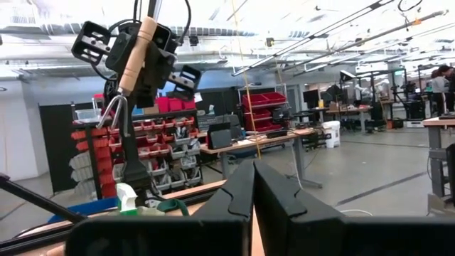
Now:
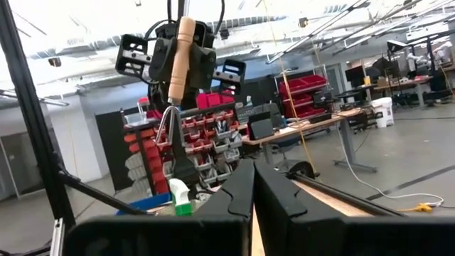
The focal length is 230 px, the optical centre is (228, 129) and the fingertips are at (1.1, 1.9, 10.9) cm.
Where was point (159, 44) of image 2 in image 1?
[121, 37]
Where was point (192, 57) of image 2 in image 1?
[148, 55]
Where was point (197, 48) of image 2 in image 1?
[156, 48]
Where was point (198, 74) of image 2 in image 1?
[153, 73]
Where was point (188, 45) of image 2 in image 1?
[147, 42]
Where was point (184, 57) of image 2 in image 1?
[140, 53]
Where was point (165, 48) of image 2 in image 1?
[125, 42]
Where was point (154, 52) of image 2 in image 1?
[114, 44]
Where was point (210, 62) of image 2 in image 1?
[167, 64]
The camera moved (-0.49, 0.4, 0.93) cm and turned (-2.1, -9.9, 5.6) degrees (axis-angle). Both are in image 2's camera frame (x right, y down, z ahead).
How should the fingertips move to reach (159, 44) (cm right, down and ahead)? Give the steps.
Same point in image 1: (121, 37)
Lens distortion: small
With the camera's turn undone = (121, 37) rotated by (2.1, 9.9, -5.6) degrees = (157, 42)
Shift in x = 157 - 159 = -2 px, too small to triangulate
Depth by eye ≈ 31.2 cm
Right of the camera ≈ -9.5 cm
Down from the camera ≈ -11.6 cm
From the fingertips = (right, down, depth) - fingertips = (-9.5, -11.6, 31.2) - (1.1, 1.9, 10.9) = (-10.6, -13.5, 20.3) cm
Would closing now pinch that exact spot? no
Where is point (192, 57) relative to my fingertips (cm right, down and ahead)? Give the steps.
Same point in image 1: (148, 55)
Lens distortion: small
With the camera's turn undone = (148, 55) rotated by (2.1, 9.9, -5.6) degrees = (183, 55)
Shift in x = 183 - 192 = -9 px, too small to triangulate
Depth by eye ≈ 26.8 cm
Right of the camera = (x - centre x) * depth / focal length = (192 - 228) * 26.8 / 230 = -4.2 cm
Down from the camera = (y - centre y) * depth / focal length = (57 - 129) * 26.8 / 230 = -8.4 cm
From the fingertips = (right, down, depth) - fingertips = (-4.2, -8.4, 26.8) - (1.1, 1.9, 10.9) = (-5.3, -10.3, 15.9) cm
Would closing now pinch that exact spot? no
